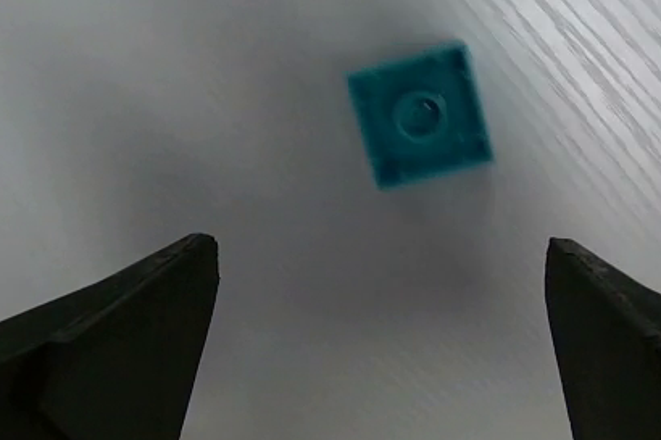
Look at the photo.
Query: How deep is the cyan square lego at (x=418, y=115) relative to the fingertips, in the gripper's pointing direction?
Result: Approximately 4.8 cm.
Query: To grab the cyan square lego at (x=418, y=115), do I steer left or right?
Result: From what I can see, right.
